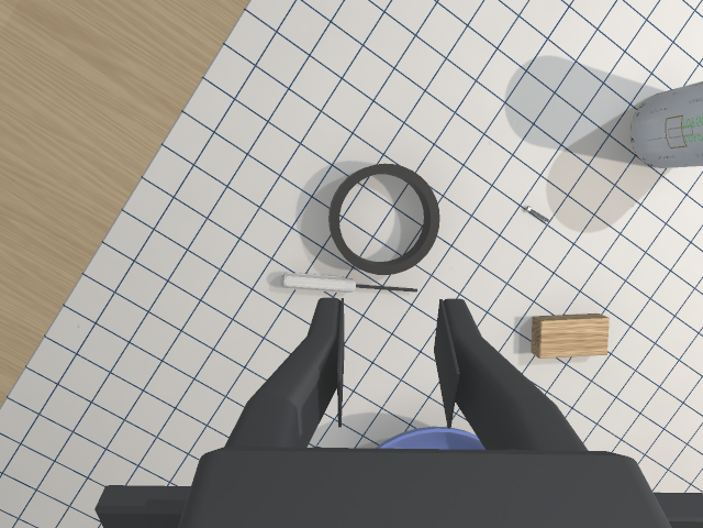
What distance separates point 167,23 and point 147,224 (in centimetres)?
78.9

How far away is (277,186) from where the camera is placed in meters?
0.419

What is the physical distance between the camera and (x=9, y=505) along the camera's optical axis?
0.438m

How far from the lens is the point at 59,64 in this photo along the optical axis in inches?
39.83

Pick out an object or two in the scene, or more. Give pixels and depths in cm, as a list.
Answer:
- bolt [536, 213]: 44.1 cm
- block [569, 336]: 44.5 cm
- screwdriver [328, 284]: 42.3 cm

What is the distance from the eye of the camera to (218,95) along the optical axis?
15.90 inches

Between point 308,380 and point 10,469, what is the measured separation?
452 millimetres

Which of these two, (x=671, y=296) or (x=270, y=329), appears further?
(x=671, y=296)

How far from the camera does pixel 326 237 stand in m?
0.430

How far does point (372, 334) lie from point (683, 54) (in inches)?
14.50

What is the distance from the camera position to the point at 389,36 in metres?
0.410

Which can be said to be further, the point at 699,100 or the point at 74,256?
the point at 74,256

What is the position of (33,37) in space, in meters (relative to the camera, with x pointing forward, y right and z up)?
(1.000, -0.641, 0.455)

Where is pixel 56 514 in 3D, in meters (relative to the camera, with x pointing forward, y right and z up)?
(0.443, -0.263, -0.223)

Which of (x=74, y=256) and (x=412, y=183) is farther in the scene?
(x=74, y=256)

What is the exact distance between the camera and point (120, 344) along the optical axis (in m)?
0.426

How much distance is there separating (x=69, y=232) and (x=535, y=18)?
1004mm

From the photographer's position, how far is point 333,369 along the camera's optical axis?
0.135m
